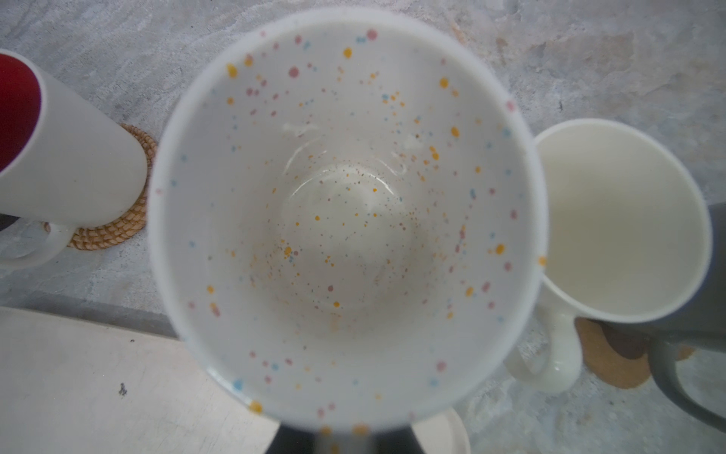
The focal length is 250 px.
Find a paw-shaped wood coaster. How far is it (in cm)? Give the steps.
Position in the image: (613, 366)
Edges: (603, 381), (617, 331)
Apparent size = sqrt((617 - 603)^2 + (381 - 331)^2) = 52 px
Real size: about 3.7 cm
Distance = focal length * real size / apparent size = 250 * 3.7 / 52 = 17.8 cm
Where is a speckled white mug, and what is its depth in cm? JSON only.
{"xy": [345, 216], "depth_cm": 13.9}
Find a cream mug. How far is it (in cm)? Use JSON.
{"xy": [625, 224], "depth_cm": 13.0}
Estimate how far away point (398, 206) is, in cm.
13.8
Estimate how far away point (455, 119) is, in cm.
7.2
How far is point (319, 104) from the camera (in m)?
0.084
